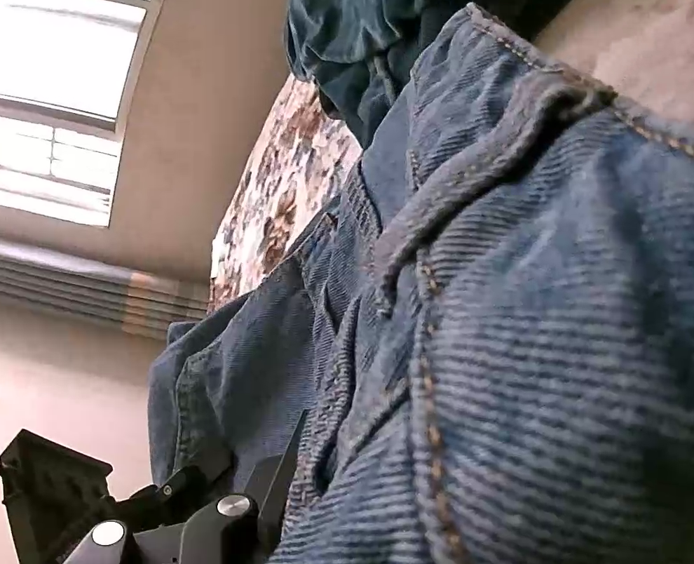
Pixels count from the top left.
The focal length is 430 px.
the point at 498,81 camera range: 88 mm
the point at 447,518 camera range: 44 mm
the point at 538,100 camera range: 72 mm
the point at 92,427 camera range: 1850 mm
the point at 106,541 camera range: 69 mm
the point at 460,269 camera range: 68 mm
